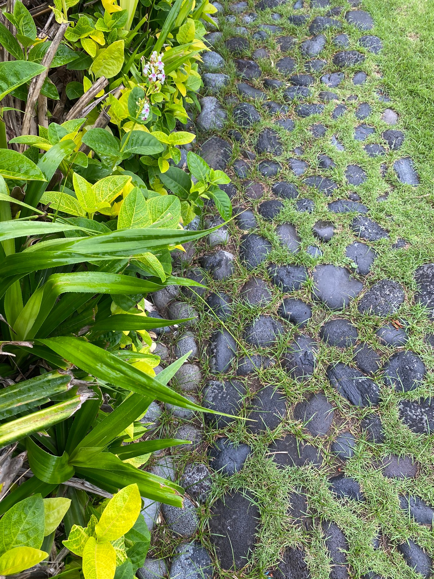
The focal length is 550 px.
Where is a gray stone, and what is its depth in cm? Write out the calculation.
Pixel: (353, 385)
Edge pixels: (327, 367), (378, 402)
Size in the image = sqrt((378 - 327)**2 + (402 - 367)**2) = 62 px
Actual size ~ 15.1 cm
Depth = focal length * actual size / size in the image = 550 * 15.1 / 62 = 134.0 cm
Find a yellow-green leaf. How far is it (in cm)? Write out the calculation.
Pixel: (119, 514)
Edge pixels: (101, 540), (137, 487)
Size in the image = sqrt((137 - 101)**2 + (540 - 487)**2) = 64 px
Actual size ~ 8.5 cm
Depth = focal length * actual size / size in the image = 550 * 8.5 / 64 = 73.0 cm
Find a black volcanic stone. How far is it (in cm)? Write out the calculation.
Pixel: (233, 528)
Edge pixels: (231, 568), (236, 491)
Size in the image = sqrt((236 - 231)**2 + (568 - 491)**2) = 77 px
Actual size ~ 16.6 cm
Depth = focal length * actual size / size in the image = 550 * 16.6 / 77 = 118.6 cm
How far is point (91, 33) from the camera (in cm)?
95.0
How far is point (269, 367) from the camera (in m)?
1.369
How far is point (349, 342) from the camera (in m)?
1.407
